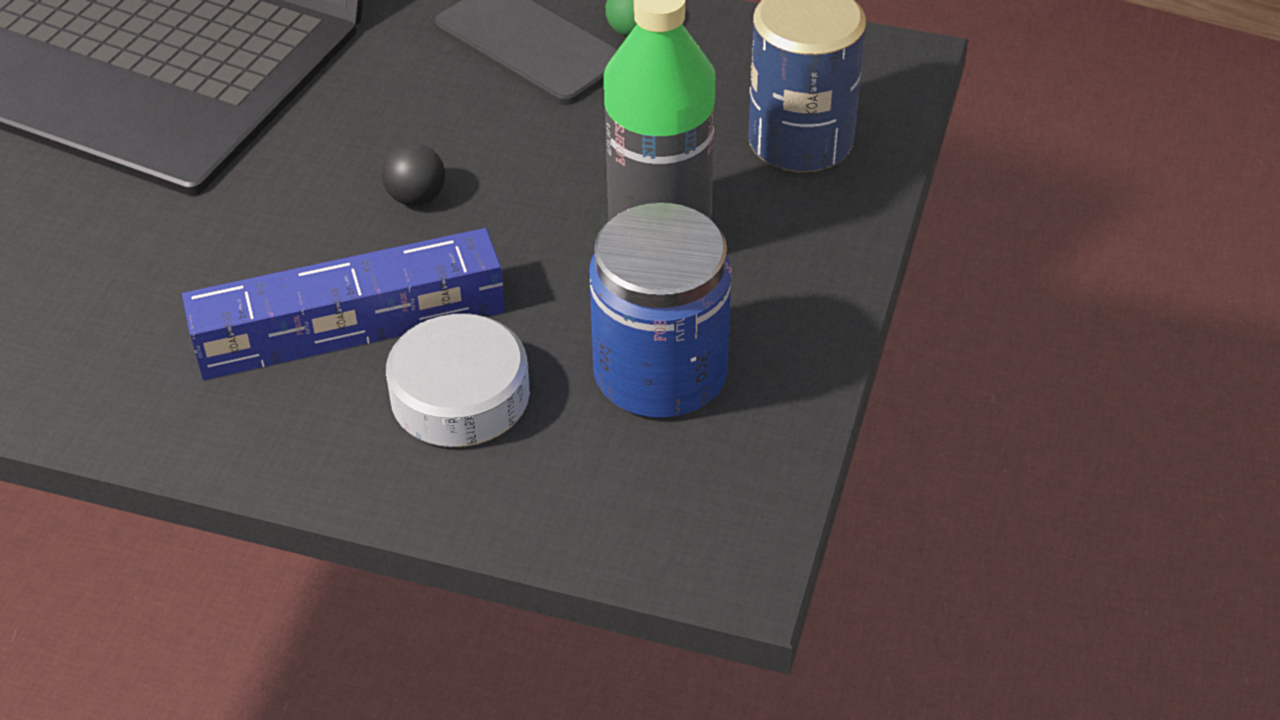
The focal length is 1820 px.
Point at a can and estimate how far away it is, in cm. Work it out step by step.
Location: (805, 82)
Opposite edges: (751, 83), (858, 87)
Apparent span = √((858 − 751)² + (87 − 83)²) = 107 px
Actual span ≈ 7.2 cm
Distance from the camera = focal length × actual span / apparent span = 1820 × 7.2 / 107 = 122.5 cm
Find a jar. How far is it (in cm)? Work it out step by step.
Location: (660, 309)
Opposite edges: (660, 203), (660, 416)
Apparent span = 416 − 203 = 213 px
Actual span ≈ 12.8 cm
Distance from the camera = focal length × actual span / apparent span = 1820 × 12.8 / 213 = 109.4 cm
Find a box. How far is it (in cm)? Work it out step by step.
Location: (342, 303)
Opposite edges: (191, 337), (500, 268)
Apparent span = √((500 − 191)² + (337 − 268)²) = 317 px
Actual span ≈ 19.3 cm
Distance from the camera = focal length × actual span / apparent span = 1820 × 19.3 / 317 = 110.8 cm
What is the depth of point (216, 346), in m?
1.119
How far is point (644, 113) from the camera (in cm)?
110.6
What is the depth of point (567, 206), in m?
1.243
